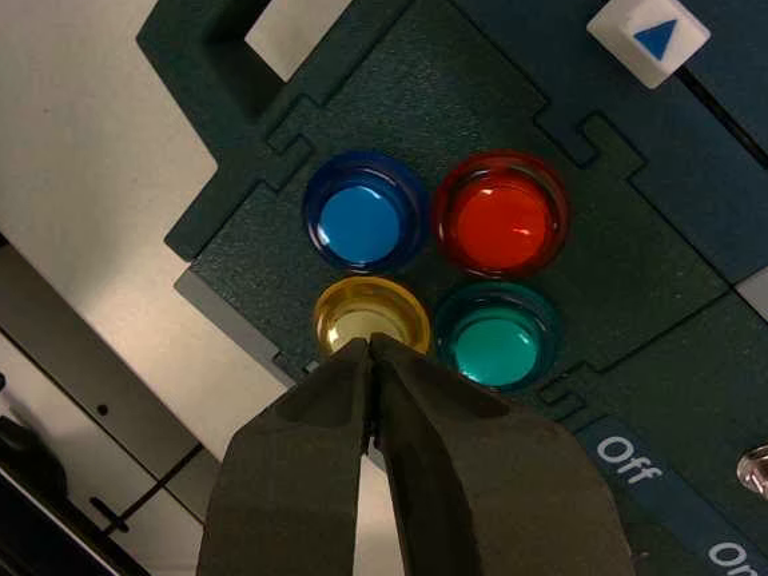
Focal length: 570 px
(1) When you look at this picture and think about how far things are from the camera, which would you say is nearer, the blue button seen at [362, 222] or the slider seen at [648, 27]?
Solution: The slider is closest.
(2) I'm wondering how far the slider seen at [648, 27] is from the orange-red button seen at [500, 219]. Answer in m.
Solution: My estimate is 0.049 meters.
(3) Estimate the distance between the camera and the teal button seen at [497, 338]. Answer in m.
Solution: Estimated at 0.145 meters.
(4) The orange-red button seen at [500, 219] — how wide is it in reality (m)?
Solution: I'd put it at 0.031 meters.
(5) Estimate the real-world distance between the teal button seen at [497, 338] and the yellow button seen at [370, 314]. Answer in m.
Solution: Roughly 0.033 meters in a straight line.
